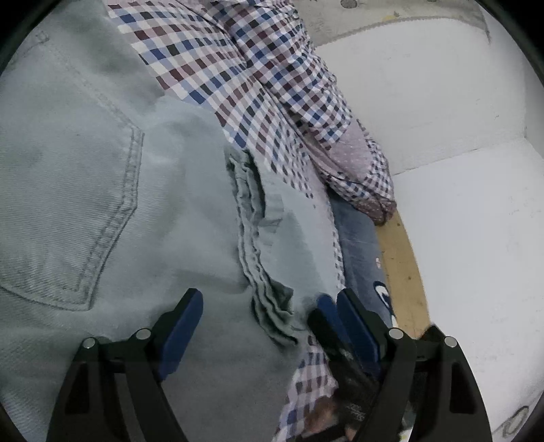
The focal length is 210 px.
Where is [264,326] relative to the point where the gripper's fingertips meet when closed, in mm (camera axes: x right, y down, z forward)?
(-4, 53, 60)

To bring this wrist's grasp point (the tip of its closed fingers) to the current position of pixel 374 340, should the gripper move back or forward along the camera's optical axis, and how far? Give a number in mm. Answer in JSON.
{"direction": "back", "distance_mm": 62}

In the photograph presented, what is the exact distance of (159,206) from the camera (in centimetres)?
12.7

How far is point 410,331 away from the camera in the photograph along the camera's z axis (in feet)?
2.527

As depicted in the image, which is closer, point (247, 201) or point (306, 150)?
point (247, 201)

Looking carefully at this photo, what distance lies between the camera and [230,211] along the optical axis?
0.200 metres

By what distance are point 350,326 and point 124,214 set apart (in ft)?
0.447

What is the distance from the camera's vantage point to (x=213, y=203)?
18.2 centimetres

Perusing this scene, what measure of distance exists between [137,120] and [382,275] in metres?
0.993

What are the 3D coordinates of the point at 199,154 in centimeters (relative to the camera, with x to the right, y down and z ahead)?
(-6.1, -7.3, 17.0)

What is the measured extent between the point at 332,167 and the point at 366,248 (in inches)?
15.55

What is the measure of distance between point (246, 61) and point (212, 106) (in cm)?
36.5

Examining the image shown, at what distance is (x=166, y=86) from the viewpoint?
18.6 cm

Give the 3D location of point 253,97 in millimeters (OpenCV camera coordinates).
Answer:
(-35, -318, 405)

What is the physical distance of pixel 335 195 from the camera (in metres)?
1.005

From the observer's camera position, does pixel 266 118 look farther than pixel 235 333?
Yes

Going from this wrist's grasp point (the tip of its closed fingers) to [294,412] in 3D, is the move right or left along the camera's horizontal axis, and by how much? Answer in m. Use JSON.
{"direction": "right", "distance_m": 0.039}

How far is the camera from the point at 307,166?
0.759 m

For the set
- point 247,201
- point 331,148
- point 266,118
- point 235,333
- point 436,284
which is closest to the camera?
point 235,333

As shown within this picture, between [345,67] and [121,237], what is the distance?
1.202m

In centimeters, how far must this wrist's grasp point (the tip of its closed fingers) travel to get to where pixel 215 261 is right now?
6.1

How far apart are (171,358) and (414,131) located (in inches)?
60.98

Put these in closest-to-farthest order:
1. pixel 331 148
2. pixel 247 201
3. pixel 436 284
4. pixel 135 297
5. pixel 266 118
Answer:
pixel 135 297, pixel 247 201, pixel 266 118, pixel 331 148, pixel 436 284

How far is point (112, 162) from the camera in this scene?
0.095m

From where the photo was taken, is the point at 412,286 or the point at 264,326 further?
the point at 412,286

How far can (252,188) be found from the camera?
223 mm

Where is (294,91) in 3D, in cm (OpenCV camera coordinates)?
(8.3, -45.9, 54.4)
